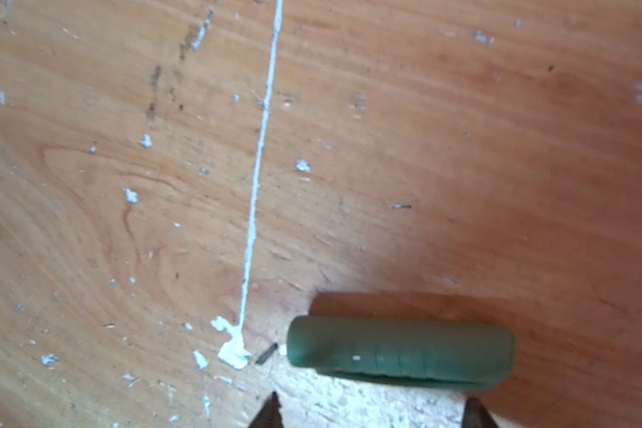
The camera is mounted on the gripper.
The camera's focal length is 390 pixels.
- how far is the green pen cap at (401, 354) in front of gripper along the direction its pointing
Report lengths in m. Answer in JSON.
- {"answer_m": 0.008}
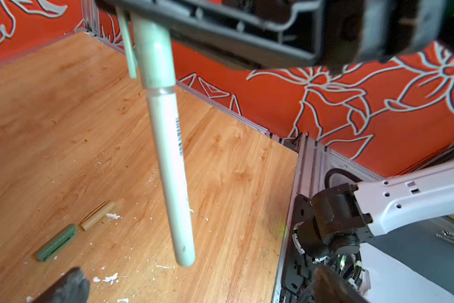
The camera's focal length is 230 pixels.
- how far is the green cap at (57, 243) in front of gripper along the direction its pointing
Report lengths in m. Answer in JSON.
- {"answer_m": 0.176}
